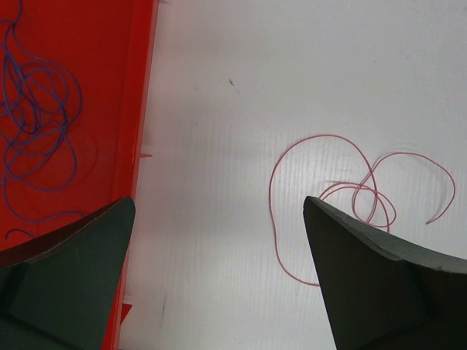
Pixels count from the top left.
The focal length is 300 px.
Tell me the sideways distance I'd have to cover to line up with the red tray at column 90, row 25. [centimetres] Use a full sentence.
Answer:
The off-center distance of the red tray at column 90, row 25 from the gripper centerline is 12.2 centimetres to the left.
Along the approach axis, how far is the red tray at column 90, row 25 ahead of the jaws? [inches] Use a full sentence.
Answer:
Projected onto the approach axis, the distance from the fingertips to the red tray at column 90, row 25 comes to 8.1 inches.
